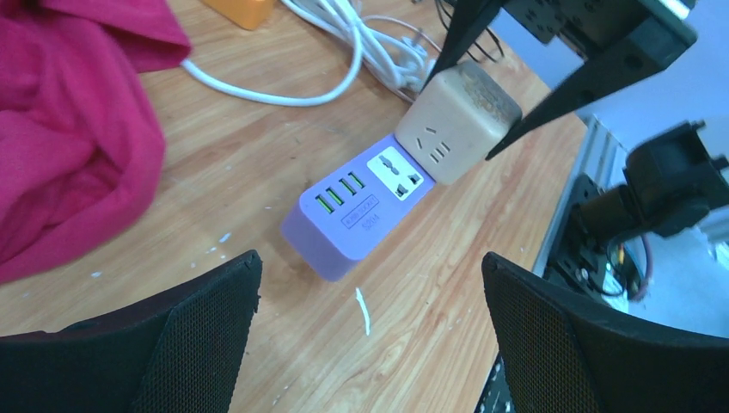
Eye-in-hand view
<question>Which of the beige cube plug at 462,115 or the purple power strip at 347,211 sits with a smaller gap to the image's upper border?</question>
<answer>The beige cube plug.</answer>
<question>For 'the gripper does not have the beige cube plug at 462,115 on its ___ side' to be inaccurate in the camera view, which word goes in the blank, left or right?</question>
<answer>Right.</answer>
<question>If someone pokes the left side of the purple power strip at 347,211 from the camera's perspective, does it slide farther or closer with respect to the beige cube plug at 462,115?</question>
<answer>Closer.</answer>
